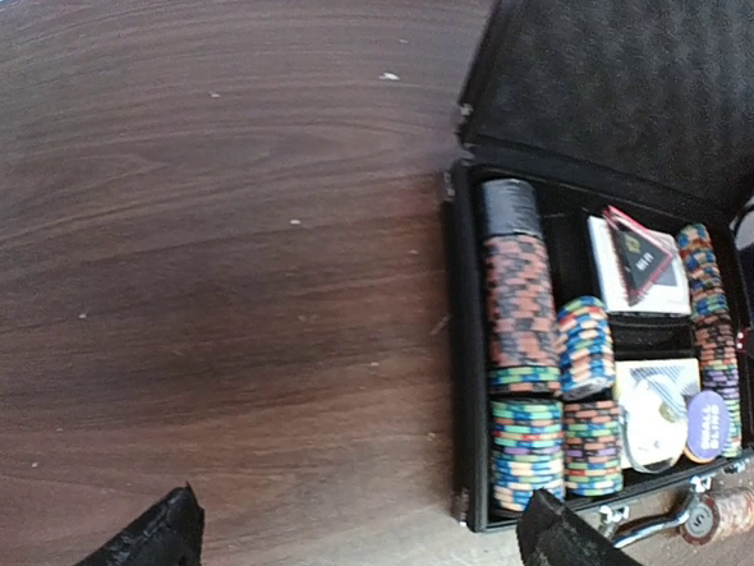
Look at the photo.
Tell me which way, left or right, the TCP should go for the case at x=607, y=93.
Right
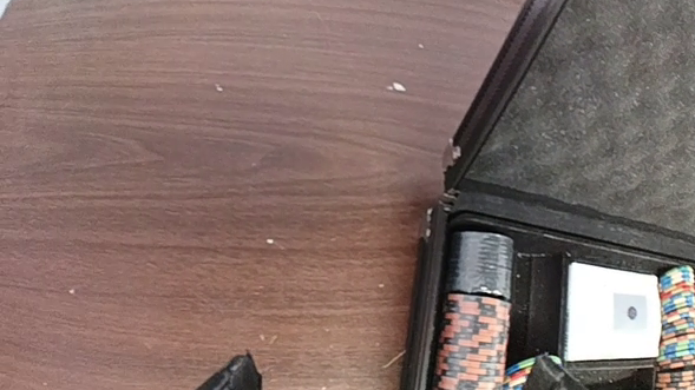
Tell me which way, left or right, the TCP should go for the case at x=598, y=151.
Right
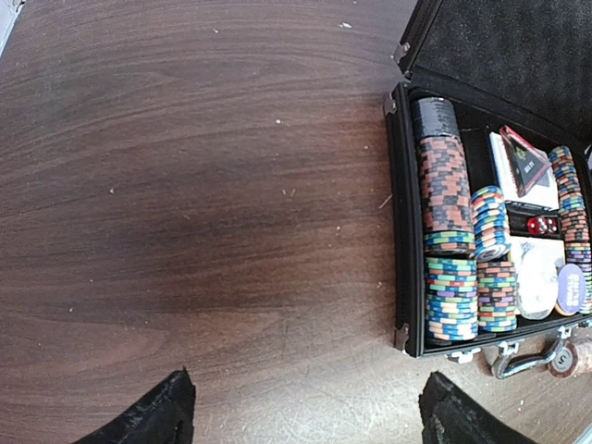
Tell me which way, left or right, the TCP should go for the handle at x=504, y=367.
Right
